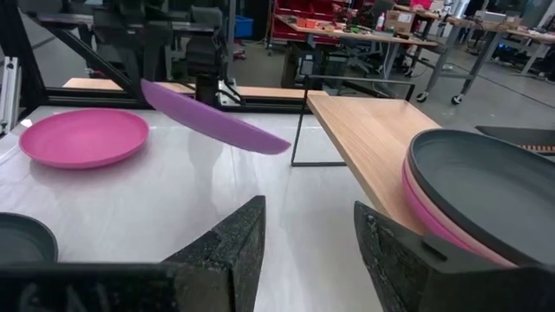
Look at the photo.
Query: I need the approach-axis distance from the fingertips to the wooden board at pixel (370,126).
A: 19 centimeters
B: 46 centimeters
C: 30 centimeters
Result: C
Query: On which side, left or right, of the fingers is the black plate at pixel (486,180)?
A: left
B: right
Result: B
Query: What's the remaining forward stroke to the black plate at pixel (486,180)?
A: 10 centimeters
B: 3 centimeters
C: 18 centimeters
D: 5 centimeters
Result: C
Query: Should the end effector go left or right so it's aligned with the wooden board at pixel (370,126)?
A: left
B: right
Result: B
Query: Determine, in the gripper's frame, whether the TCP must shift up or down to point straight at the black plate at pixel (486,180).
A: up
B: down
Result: B
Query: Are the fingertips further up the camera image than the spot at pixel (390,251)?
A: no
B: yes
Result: B
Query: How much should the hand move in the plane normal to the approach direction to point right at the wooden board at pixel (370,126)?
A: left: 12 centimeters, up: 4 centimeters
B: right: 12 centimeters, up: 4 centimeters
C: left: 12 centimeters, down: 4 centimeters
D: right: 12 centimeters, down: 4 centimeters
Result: D
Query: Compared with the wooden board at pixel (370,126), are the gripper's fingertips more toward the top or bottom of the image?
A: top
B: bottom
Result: B
